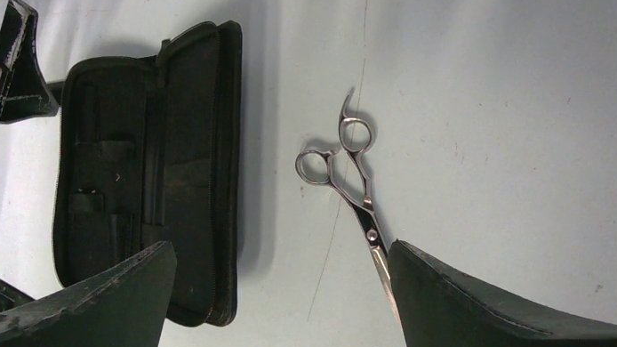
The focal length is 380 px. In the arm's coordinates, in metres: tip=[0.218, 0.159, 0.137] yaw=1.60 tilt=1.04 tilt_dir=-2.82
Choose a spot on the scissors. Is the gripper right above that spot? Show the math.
Scissors: pixel (364, 211)
Where the gripper would land: (362, 243)
Offset right in the picture ~ 0.002 m
Offset up in the picture ~ 0.021 m
Picture right, in the arm's axes = (cos(yaw), sin(yaw)) = (cos(1.60), sin(1.60)) = (-0.029, 1.000)
Picture up, in the arm's axes = (-sin(yaw), cos(yaw)) = (-1.000, -0.029)
Move = offset right * picture right + offset up * picture up = 0.002 * (-0.029, 1.000) + 0.021 * (-1.000, -0.029) = (-0.021, 0.001) m
Target = tip + move = (0.218, 0.159) + (-0.021, 0.001) = (0.197, 0.160) m
Distance to move = sqrt((-0.021)**2 + 0.001**2) = 0.021 m
Lined up (within 0.02 m)? 0.021 >= 0.02, so no
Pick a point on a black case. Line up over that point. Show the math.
Black case: pixel (147, 184)
Where the gripper would land: (362, 243)
Offset right in the picture ~ -0.185 m
Offset up in the picture ~ 0.049 m
Picture right, in the arm's axes = (cos(yaw), sin(yaw)) = (cos(1.60), sin(1.60)) = (-0.029, 1.000)
Picture up, in the arm's axes = (-sin(yaw), cos(yaw)) = (-1.000, -0.029)
Move = offset right * picture right + offset up * picture up = -0.185 * (-0.029, 1.000) + 0.049 * (-1.000, -0.029) = (-0.044, -0.186) m
Target = tip + move = (0.218, 0.159) + (-0.044, -0.186) = (0.174, -0.027) m
Distance to move = sqrt((-0.044)**2 + (-0.186)**2) = 0.191 m
Lined up to begin with (within 0.02 m)? 0.191 >= 0.02, so no
